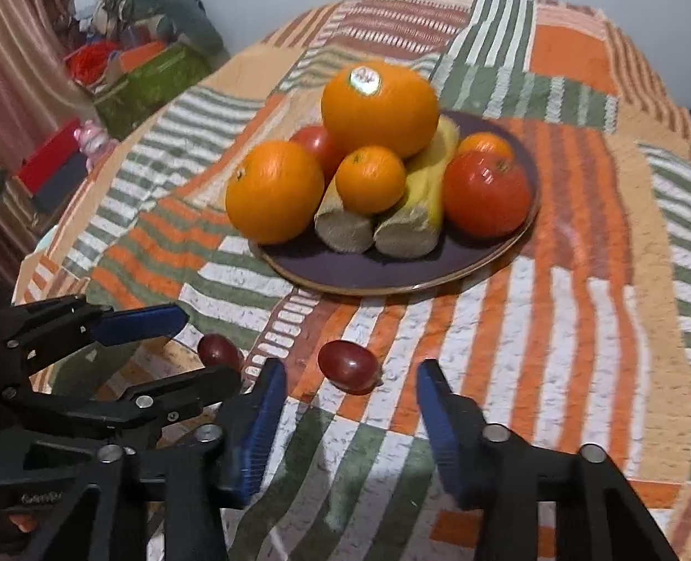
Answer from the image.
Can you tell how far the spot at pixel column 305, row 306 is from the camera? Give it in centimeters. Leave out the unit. 18.1
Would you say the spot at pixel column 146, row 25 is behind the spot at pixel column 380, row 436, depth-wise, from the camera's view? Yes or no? yes
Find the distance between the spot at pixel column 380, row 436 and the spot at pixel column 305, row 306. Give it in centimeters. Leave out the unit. 8.1
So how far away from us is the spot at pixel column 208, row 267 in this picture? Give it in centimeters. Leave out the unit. 22.3
